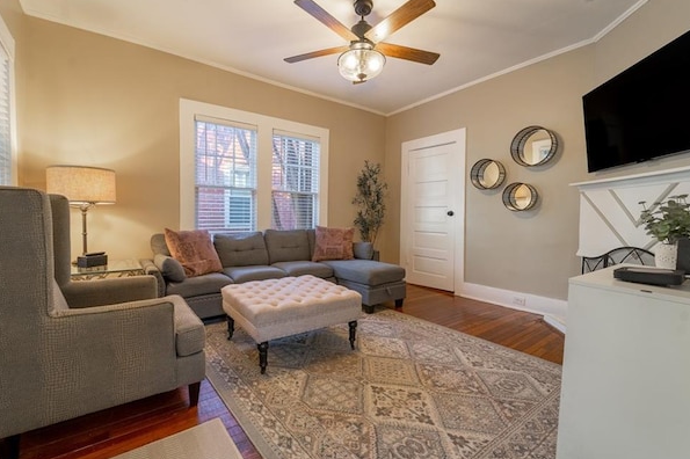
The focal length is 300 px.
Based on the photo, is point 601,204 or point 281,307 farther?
point 601,204

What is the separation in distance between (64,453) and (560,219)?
4.16 metres

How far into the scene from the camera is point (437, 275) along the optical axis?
174 inches

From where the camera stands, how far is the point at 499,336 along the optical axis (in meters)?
2.69

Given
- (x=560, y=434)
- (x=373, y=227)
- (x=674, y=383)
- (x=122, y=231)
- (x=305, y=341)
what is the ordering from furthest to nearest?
(x=373, y=227) > (x=122, y=231) > (x=305, y=341) > (x=560, y=434) > (x=674, y=383)

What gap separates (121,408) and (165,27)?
127 inches

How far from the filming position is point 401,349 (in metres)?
2.38

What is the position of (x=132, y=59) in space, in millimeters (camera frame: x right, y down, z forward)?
(-2213, -1773, 3103)

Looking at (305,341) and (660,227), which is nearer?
(660,227)

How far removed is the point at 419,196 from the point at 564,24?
2.53 m

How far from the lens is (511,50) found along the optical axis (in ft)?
10.4

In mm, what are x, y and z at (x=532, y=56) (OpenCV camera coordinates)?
(2083, -1923, 3288)

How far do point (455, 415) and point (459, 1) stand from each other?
2974 mm

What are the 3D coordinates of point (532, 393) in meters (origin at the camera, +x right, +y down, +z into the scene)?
(1.14, 1.00, 1.81)

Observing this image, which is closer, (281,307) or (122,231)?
(281,307)

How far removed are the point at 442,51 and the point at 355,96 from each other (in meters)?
1.60

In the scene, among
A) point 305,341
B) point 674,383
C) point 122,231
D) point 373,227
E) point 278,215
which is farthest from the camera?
point 373,227

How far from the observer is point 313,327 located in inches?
83.9

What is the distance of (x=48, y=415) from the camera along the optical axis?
49.7 inches

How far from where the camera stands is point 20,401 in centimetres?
121

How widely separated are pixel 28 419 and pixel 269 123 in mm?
3554

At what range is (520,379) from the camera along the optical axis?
1.97 meters

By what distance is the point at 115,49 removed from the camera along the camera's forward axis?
9.88 ft
